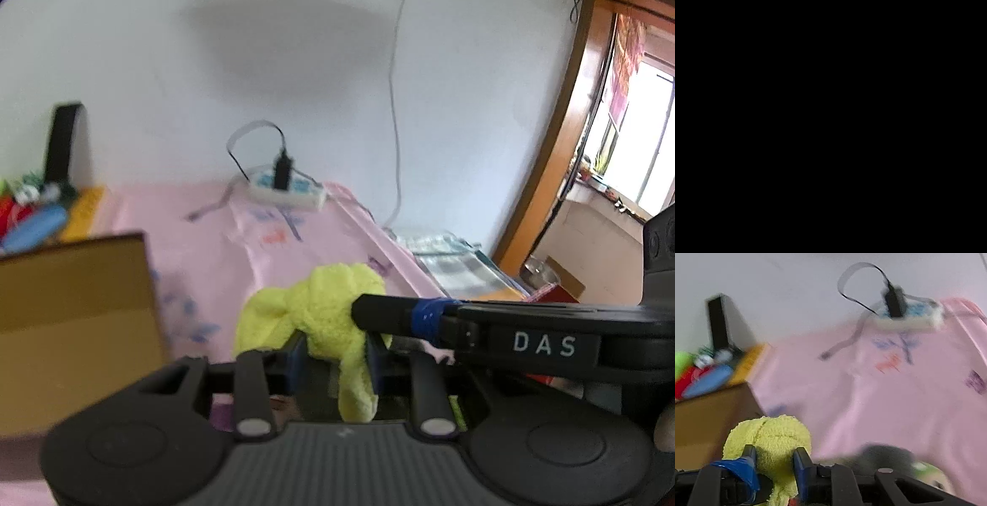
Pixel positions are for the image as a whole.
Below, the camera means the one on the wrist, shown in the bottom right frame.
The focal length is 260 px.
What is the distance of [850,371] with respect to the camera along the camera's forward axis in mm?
533

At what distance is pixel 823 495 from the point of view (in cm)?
9.2

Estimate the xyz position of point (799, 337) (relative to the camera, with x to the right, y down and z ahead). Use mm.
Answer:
(-89, -120, 759)

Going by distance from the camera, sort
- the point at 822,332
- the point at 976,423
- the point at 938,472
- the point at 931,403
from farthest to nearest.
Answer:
the point at 822,332 → the point at 931,403 → the point at 976,423 → the point at 938,472

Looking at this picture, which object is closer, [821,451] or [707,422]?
[821,451]

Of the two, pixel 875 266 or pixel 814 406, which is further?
pixel 875 266

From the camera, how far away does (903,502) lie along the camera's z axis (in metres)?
0.07

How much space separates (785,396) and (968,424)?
35.0 cm

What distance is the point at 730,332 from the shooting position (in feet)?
2.52

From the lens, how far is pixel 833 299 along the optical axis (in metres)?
0.69

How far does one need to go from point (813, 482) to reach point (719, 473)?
0.03 metres

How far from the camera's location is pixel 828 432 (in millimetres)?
401

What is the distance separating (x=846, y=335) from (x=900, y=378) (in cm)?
25.4

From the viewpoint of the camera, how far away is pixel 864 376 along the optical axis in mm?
503

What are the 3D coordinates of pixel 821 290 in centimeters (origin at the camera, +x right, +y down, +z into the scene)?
(-2.0, -23.5, 68.3)

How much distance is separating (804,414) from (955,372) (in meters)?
0.28

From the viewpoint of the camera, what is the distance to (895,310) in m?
0.58
